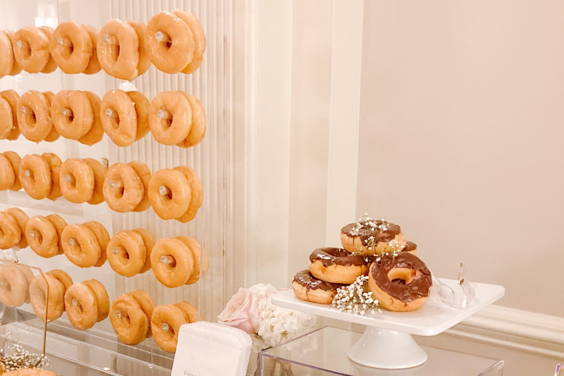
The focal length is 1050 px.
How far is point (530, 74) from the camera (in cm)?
155.5
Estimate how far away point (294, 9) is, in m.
1.827
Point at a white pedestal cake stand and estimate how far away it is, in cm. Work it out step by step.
Pixel: (397, 326)
Edges: (274, 303), (503, 293)
Size in the image = √((503 - 274)² + (303 - 293)²) = 229 px
Real size ≈ 30.8 cm
Distance = focal length × real size / size in the image = 1050 × 30.8 / 229 = 141.2 cm
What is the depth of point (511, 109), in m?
1.587
